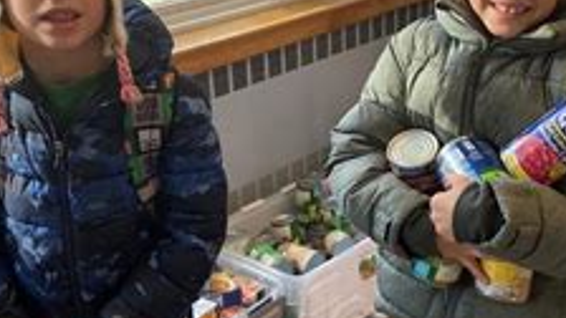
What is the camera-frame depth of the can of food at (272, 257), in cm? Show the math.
Edges: (247, 249), (296, 272)
Real size across the line of sight ≈ 12.0 cm
Size in pixels = sqrt((296 - 247)^2 + (272 - 249)^2) = 54 px
Focal length ≈ 950 px
Distance from the camera = focal length * real size / size in pixels = 950 * 12.0 / 54 = 211.1 cm
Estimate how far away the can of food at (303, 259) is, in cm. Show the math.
Edges: (282, 256), (326, 256)
Real size across the line of sight ≈ 9.8 cm
Size in pixels = 326 - 282 = 44 px
Distance from the camera = focal length * real size / size in pixels = 950 * 9.8 / 44 = 211.6 cm
